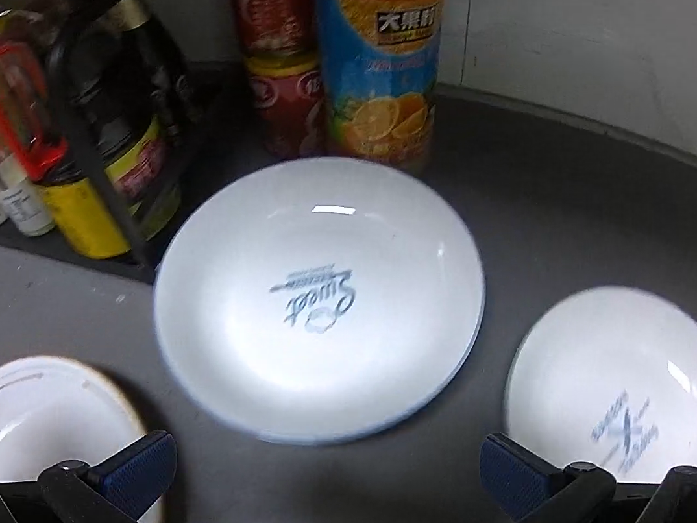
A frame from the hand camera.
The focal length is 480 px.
How wide must the gripper open to fit around the white plate located at (318, 300), in centimeters? -> 19.6 centimeters
Tell me how far into the scene the white plate located at (318, 300) sits, measured from the camera. I need it in centimeters. -> 31.1 centimeters
